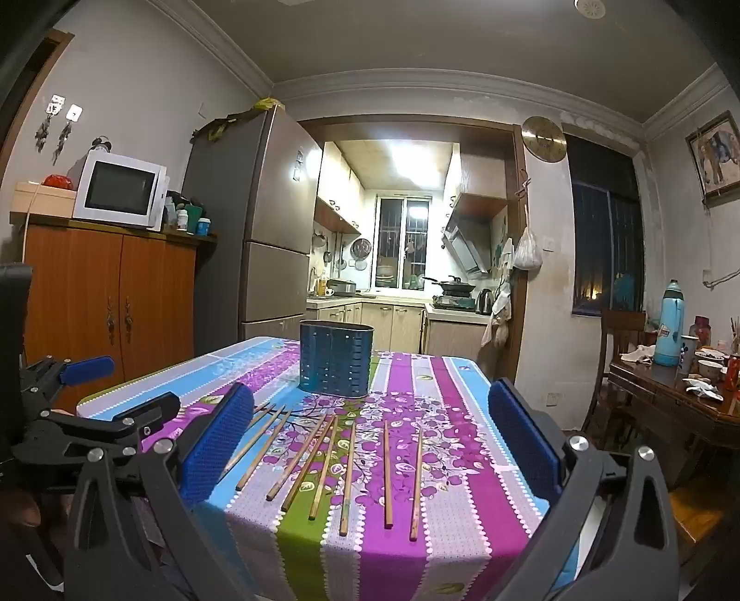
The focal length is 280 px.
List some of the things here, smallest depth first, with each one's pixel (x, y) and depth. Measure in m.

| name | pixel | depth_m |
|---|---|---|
| dark blue utensil holder | [335, 357] | 0.537 |
| gray refrigerator | [256, 183] | 1.082 |
| gold round plate | [542, 137] | 1.408 |
| white plastic bag | [527, 255] | 1.452 |
| range hood | [469, 241] | 2.401 |
| black frying pan | [456, 288] | 2.462 |

